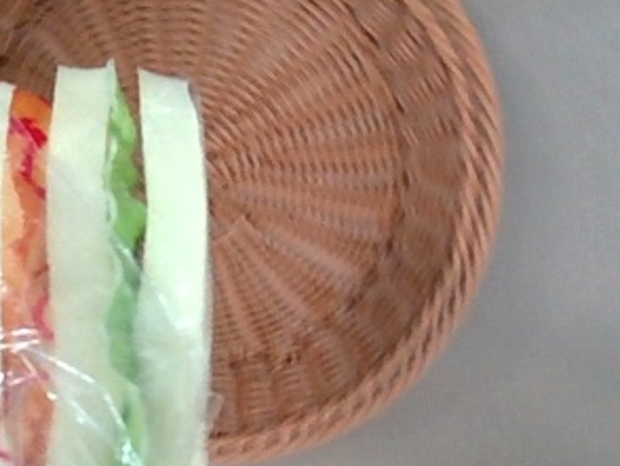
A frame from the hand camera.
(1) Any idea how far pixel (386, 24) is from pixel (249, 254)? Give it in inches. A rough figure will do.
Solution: around 5 in
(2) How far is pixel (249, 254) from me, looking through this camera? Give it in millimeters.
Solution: around 423 mm
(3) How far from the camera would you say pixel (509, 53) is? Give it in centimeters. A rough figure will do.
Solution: around 40 cm
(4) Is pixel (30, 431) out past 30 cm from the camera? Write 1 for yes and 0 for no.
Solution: 0
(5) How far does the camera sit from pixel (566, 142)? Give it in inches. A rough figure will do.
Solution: around 16 in
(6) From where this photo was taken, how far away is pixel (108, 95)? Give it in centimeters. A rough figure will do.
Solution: around 14 cm
